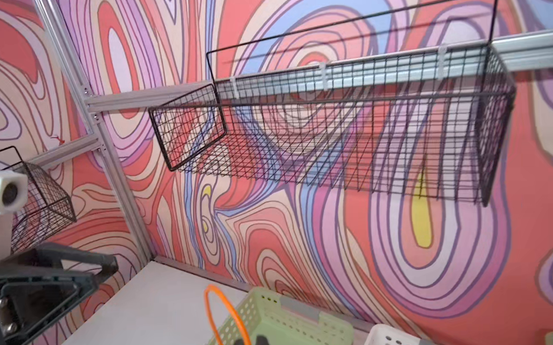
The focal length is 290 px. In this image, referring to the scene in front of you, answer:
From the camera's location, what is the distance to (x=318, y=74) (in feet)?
1.336

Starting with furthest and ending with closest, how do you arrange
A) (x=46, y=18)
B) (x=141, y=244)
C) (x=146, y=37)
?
(x=141, y=244), (x=46, y=18), (x=146, y=37)

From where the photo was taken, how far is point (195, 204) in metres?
0.712

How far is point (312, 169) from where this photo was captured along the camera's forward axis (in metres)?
0.529

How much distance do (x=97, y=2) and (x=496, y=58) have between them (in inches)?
26.99

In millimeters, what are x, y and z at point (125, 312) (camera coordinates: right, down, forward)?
(-386, 333, 669)

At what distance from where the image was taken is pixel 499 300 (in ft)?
1.532

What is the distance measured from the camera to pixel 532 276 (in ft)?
1.428

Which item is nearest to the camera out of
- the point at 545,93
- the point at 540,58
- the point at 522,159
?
the point at 540,58

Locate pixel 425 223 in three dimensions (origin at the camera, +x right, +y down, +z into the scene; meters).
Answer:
(0.231, 0.078, 0.475)

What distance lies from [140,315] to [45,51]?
2.062ft

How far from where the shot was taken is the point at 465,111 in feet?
1.303

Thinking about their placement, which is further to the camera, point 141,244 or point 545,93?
point 141,244

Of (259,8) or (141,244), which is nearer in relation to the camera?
(259,8)

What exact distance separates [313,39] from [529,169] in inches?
12.63

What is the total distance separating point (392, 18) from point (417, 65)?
0.260 ft

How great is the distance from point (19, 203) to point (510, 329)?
67.6 centimetres

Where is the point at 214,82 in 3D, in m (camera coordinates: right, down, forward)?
(-0.107, -0.140, 0.481)

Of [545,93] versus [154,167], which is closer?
[545,93]

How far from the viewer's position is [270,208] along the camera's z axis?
0.607 m

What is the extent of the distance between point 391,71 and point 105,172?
74.2cm

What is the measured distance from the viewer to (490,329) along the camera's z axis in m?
0.489

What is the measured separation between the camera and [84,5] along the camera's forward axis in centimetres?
59.5
